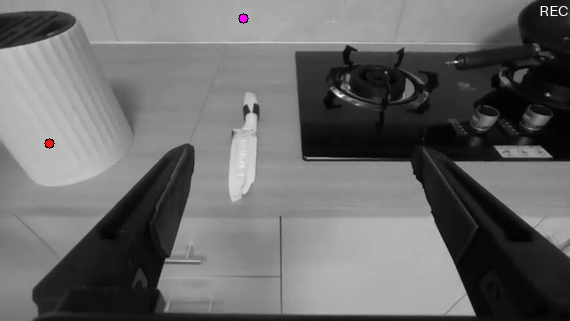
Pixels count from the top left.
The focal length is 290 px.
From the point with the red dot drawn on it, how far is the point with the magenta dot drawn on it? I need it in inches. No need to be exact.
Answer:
20 inches
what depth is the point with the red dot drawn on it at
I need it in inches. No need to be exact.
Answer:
16 inches
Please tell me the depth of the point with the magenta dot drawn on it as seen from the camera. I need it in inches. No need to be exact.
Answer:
28 inches
